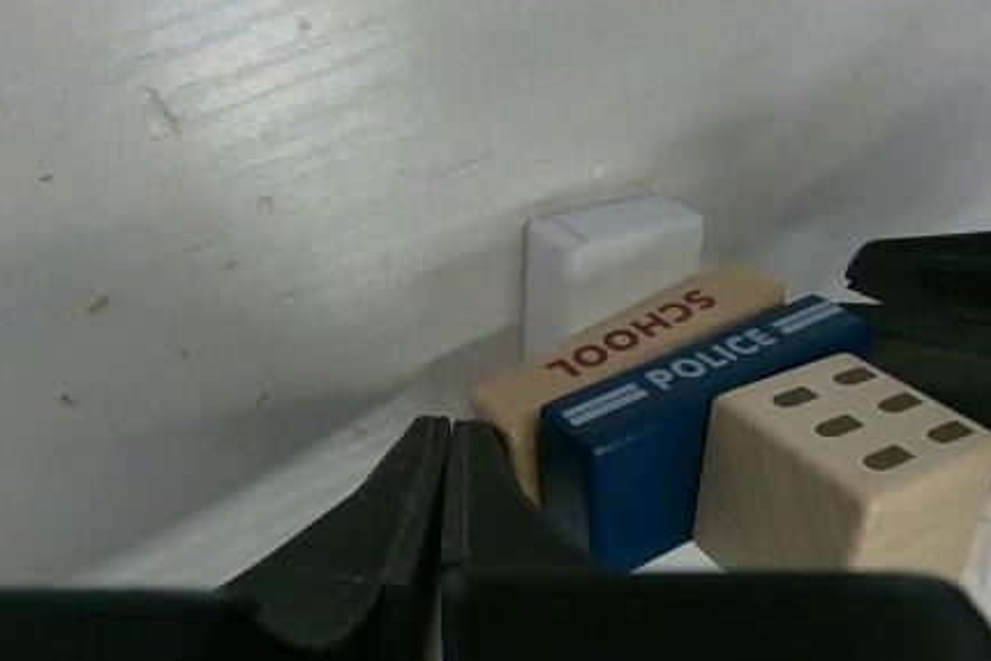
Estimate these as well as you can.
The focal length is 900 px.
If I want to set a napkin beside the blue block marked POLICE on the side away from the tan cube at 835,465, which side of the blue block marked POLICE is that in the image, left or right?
Left.

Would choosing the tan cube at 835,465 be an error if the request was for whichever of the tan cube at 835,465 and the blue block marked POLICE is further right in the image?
No.

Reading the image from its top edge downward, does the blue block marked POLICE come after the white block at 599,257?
Yes.

